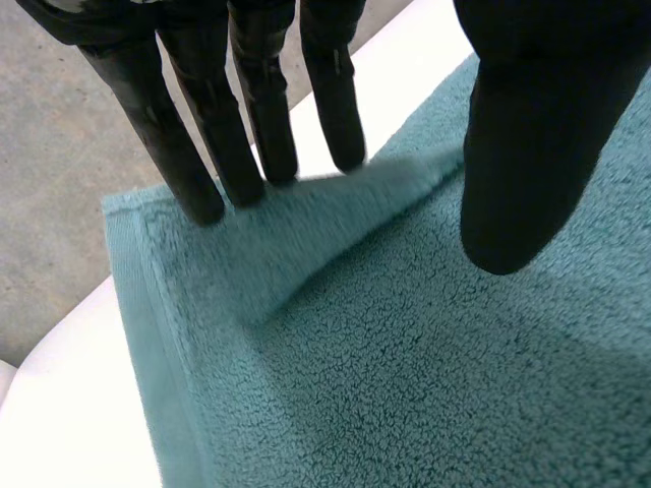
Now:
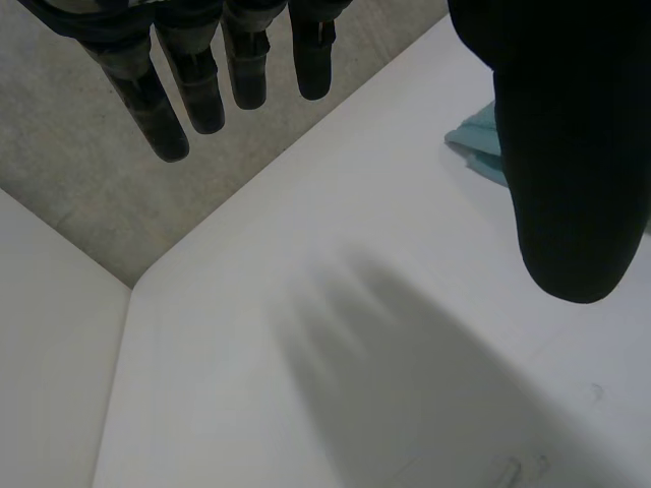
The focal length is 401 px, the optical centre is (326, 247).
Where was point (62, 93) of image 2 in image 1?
out of view
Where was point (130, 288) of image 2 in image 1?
[16, 366]
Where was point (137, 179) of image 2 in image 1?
[19, 222]
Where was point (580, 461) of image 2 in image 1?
out of view
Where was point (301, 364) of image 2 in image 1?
out of view
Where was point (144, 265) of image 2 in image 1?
[37, 334]
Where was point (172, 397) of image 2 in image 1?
out of view
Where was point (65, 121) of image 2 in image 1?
out of view
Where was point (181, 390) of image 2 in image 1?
out of view
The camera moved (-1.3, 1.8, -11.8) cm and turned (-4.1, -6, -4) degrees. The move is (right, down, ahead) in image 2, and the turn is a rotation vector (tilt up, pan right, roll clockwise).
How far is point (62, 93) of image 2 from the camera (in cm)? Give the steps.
Same point in image 1: out of view, so can't triangulate
Estimated depth ≈ 52.7 cm
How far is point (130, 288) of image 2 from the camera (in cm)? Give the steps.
Same point in image 1: (16, 366)
Lens distortion: small
Without the rotation = (16, 366) rotated by (4.1, 6, 4) degrees = (77, 310)
Parallax in x = 77 - 130 = -53 px
Pixels from centre = 77 - 326 = -249 px
Depth = (focal length · move right - pixels from centre · move ahead) / parallax = (401 · (-1.3) - (-249) · (-11.8)) / (-53) = (-521.3 - 2938.2) / (-53) = -3459.5 / (-53) = 65.3 cm
